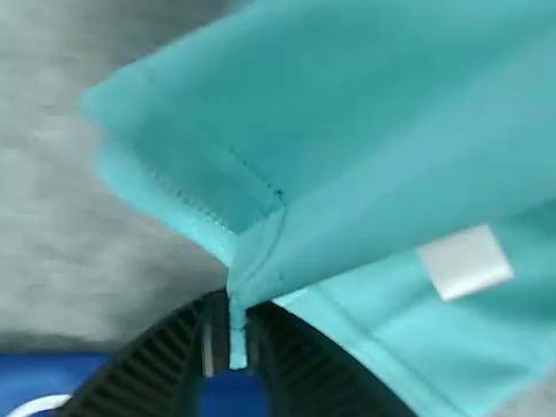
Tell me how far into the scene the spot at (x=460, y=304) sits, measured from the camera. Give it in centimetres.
The camera is 16.3 cm from the spot at (x=460, y=304).

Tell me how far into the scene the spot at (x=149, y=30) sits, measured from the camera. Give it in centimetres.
The camera is 16.8 cm from the spot at (x=149, y=30).

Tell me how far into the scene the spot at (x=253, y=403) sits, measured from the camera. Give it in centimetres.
The camera is 17.1 cm from the spot at (x=253, y=403).

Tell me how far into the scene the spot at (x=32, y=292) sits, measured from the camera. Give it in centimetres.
The camera is 19.9 cm from the spot at (x=32, y=292).

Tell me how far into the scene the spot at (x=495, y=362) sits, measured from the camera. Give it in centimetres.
The camera is 16.6 cm from the spot at (x=495, y=362).

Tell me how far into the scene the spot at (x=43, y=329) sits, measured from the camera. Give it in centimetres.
The camera is 20.3 cm from the spot at (x=43, y=329).

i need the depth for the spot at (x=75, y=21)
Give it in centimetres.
17.0 cm.

